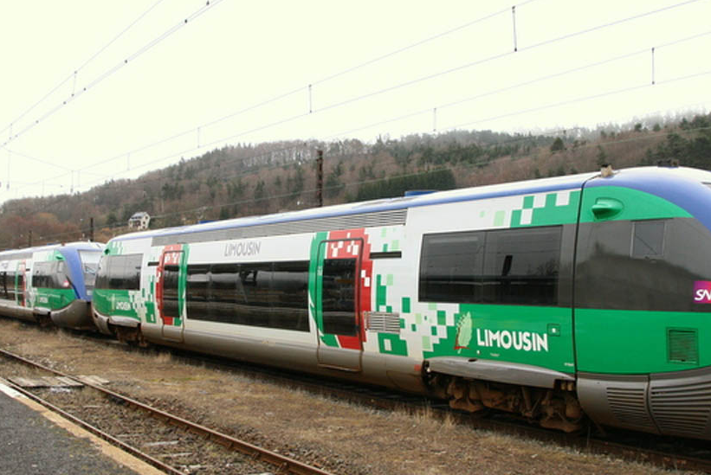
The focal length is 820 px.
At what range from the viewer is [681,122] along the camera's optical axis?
45695mm

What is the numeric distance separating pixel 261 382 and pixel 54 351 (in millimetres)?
9453

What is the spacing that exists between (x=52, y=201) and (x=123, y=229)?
40.5ft

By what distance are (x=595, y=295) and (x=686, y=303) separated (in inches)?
42.3

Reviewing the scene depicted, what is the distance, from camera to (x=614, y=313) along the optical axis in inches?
338

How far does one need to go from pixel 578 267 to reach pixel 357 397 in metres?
5.79

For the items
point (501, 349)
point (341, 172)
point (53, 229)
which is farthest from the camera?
point (53, 229)

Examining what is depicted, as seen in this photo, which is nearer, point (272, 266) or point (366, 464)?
point (366, 464)

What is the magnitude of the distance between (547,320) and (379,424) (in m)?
3.20

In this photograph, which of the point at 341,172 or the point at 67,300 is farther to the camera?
the point at 341,172

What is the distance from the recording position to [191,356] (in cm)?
2111

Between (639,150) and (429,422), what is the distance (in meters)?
33.8

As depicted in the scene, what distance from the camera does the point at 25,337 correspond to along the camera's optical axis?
28.4 meters

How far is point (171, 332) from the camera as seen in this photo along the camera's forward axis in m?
20.0

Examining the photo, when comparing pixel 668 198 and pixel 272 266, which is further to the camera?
pixel 272 266

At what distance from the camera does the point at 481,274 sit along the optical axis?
34.4 ft

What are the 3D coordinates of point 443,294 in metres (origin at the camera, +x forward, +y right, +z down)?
(11.08, 1.20, 0.78)

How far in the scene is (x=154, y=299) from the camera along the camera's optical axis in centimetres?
2078

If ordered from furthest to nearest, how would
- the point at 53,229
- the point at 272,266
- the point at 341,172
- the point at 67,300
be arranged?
the point at 53,229 > the point at 341,172 > the point at 67,300 > the point at 272,266

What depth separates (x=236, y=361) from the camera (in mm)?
19994

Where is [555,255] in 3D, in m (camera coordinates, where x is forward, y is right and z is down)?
(9.43, 2.32, 0.21)

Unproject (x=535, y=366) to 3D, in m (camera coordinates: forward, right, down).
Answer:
(9.48, 2.10, 1.51)

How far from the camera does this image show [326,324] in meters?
13.8
